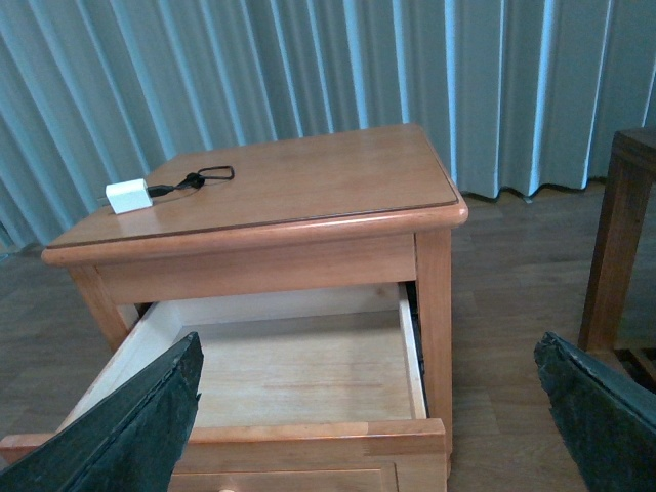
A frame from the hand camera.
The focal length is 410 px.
[request] how far the drawer at [298, 370] from gripper fingers
Tell me briefly.
[reply] Roughly 17.1 inches.
